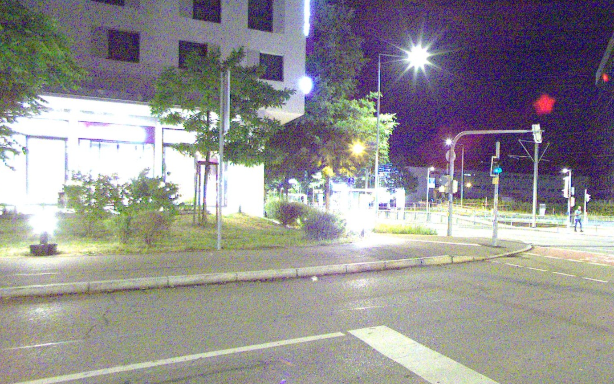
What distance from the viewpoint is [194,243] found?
32.8ft

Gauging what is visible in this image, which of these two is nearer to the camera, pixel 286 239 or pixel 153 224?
pixel 153 224

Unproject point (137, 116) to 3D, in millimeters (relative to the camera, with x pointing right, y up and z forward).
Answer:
(-7293, 3152, 20078)

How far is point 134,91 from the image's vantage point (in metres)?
20.0

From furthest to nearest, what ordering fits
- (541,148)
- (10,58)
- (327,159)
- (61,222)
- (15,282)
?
(541,148), (327,159), (61,222), (10,58), (15,282)

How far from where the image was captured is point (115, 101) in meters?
17.7

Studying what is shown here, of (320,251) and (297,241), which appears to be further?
(297,241)

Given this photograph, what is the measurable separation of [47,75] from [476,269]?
30.6 ft

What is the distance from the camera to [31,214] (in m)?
14.8

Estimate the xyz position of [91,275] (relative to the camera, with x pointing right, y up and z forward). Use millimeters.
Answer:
(-3166, -1204, 6882)

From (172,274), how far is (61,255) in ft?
8.21

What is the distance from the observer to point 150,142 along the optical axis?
804 inches

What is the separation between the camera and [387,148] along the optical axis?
32.7 meters

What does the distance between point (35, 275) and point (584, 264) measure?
10986 mm

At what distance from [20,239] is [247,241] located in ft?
15.0

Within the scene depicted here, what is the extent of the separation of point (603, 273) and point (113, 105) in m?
17.7

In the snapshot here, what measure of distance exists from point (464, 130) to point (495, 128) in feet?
6.90

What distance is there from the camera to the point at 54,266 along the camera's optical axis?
7.38 meters

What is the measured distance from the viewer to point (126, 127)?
65.5 ft

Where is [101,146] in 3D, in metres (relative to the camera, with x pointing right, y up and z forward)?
(-8.78, 1.86, 20.06)

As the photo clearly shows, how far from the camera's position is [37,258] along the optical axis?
8031 mm

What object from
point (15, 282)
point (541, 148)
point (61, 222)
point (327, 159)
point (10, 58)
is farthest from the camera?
point (541, 148)

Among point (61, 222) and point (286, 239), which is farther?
point (61, 222)
